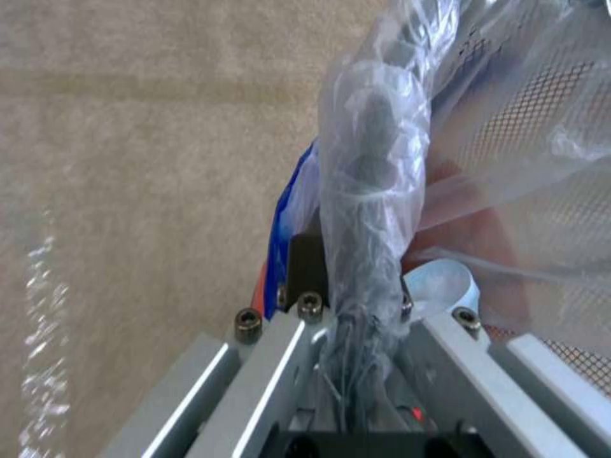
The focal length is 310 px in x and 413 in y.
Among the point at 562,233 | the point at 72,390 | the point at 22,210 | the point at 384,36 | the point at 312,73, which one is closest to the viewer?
the point at 384,36

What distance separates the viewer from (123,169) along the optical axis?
48.0 centimetres

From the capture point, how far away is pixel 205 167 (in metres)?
0.523

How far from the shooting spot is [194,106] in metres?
0.562

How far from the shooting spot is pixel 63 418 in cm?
35.5

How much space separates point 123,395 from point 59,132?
0.319 m

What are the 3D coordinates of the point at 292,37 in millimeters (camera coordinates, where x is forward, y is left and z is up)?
(712, 30, 327)

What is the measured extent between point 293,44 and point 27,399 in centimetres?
64.5

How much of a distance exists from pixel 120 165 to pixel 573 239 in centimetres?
54.4

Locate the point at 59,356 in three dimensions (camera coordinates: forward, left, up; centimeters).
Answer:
(37.4, 29.9, -11.8)

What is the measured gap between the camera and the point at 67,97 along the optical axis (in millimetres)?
495

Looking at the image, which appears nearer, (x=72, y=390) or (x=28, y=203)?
(x=72, y=390)

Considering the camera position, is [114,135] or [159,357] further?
[114,135]

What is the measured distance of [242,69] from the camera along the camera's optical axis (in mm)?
630

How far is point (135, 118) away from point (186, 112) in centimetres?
8.2

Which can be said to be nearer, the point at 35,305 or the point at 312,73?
the point at 35,305

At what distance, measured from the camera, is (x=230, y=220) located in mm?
503

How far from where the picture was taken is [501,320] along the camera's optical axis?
0.220 m

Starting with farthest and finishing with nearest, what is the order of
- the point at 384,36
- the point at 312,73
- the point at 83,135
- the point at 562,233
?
the point at 312,73 → the point at 83,135 → the point at 562,233 → the point at 384,36

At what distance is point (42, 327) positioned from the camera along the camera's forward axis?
379mm

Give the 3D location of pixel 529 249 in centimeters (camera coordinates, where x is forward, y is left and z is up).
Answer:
(21.5, -15.5, -1.1)

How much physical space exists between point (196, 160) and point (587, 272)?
498 mm

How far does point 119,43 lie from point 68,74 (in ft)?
0.318
